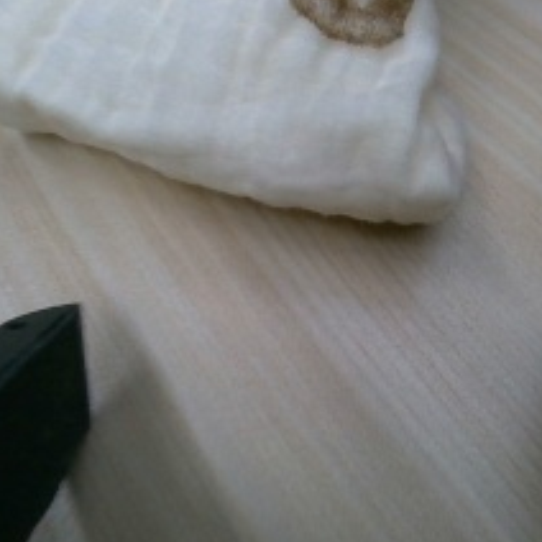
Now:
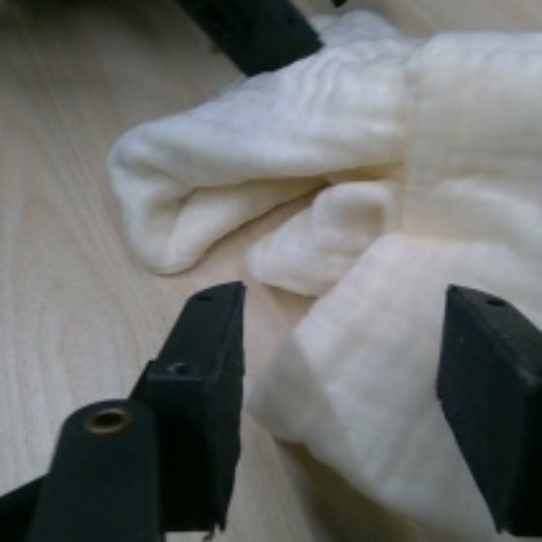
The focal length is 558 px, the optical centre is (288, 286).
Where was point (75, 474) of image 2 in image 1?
on the gripper
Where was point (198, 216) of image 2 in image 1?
out of view
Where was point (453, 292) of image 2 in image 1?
on the gripper
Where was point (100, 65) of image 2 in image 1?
out of view
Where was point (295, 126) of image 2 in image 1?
out of view
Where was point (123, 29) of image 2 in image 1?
out of view
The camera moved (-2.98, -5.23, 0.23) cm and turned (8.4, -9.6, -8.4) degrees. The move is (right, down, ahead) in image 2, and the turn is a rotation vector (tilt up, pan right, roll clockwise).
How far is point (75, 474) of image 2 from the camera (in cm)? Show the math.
In image 1: it moves with the camera, so can't triangulate
Estimated depth: about 5.7 cm
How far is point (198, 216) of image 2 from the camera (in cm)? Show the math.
In image 1: out of view, so can't triangulate
Estimated depth: about 15.9 cm
